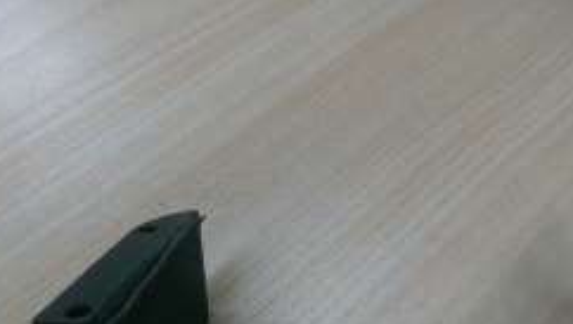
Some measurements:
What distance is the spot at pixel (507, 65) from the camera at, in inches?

5.3

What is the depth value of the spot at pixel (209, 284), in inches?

4.3

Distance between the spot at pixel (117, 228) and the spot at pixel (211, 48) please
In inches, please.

2.2

